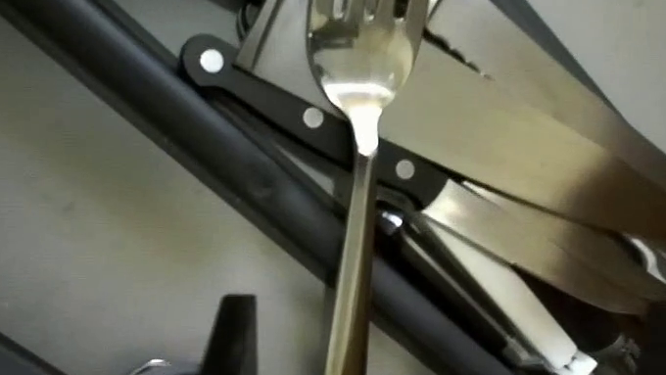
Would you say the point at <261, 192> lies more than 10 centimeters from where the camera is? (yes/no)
yes
